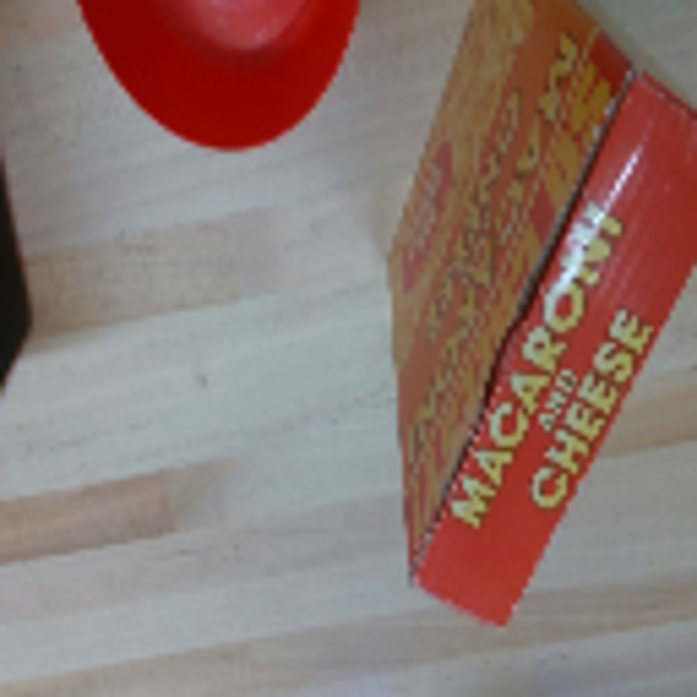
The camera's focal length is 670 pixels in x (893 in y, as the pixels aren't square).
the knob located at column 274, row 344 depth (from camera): not visible
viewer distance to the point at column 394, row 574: 0.41 m
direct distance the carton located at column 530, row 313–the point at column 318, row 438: 0.20 m
